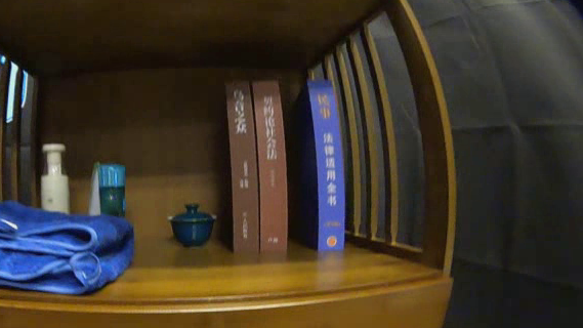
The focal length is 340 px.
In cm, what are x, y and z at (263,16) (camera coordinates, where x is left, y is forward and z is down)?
(1.9, 43.8, -23.9)

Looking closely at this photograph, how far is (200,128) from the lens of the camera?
58.7cm

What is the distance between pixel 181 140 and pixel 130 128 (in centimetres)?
9.6

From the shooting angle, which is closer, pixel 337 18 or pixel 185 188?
pixel 337 18

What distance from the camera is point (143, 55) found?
0.513m

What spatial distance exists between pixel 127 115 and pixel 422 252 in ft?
1.729

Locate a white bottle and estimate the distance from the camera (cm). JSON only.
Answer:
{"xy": [54, 179], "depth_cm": 38.7}

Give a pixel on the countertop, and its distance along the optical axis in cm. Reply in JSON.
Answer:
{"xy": [241, 278], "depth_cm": 30.4}

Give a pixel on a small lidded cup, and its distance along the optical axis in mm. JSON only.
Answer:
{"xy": [193, 226], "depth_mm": 451}

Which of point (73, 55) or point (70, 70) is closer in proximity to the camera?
point (73, 55)

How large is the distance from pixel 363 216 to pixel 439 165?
21.0 centimetres

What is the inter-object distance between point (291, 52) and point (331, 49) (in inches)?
2.89

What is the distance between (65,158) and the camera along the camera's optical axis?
49.9cm

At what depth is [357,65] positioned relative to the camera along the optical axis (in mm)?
486

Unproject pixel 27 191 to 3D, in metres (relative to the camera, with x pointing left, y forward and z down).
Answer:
(0.422, 0.421, 0.036)

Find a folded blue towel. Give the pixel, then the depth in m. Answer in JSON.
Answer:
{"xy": [36, 248], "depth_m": 0.211}

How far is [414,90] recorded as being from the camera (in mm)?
366

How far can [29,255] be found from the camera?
0.206 metres

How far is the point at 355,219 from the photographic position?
50.3 cm

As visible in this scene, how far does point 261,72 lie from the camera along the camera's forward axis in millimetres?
643

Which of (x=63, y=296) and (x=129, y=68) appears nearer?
(x=63, y=296)
